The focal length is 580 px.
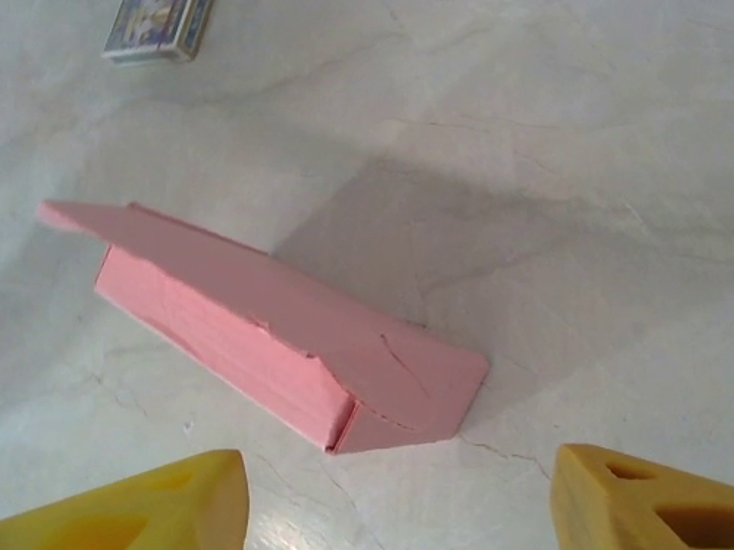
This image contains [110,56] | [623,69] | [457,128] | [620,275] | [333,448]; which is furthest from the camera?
[110,56]

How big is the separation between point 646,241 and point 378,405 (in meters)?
0.164

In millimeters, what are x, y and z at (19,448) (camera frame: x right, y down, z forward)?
(-245, 122, 415)

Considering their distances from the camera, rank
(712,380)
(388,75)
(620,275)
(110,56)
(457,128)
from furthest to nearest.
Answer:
(110,56) > (388,75) > (457,128) > (620,275) > (712,380)

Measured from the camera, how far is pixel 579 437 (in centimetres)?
24.8

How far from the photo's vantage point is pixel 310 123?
14.54 inches

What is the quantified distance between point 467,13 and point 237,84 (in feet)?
0.564

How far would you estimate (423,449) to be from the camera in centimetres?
27.9

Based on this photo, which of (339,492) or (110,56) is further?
(110,56)

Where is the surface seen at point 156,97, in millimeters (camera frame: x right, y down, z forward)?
(-164, -139, 452)

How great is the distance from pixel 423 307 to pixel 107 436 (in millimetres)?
229

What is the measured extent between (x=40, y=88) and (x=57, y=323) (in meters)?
0.244

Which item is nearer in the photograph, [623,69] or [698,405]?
[698,405]

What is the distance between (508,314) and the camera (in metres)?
0.276

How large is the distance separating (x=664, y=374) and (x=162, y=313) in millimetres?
210

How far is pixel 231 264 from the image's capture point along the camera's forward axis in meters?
0.233

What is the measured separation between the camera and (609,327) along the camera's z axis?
0.253m

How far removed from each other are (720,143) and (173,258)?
238mm

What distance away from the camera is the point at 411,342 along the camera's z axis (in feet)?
0.668

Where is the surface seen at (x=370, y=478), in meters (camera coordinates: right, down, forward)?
(0.002, 0.101, 0.287)

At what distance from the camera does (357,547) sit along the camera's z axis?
11.06 inches

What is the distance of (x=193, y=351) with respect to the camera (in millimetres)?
227

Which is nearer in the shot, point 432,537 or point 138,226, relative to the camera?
point 138,226
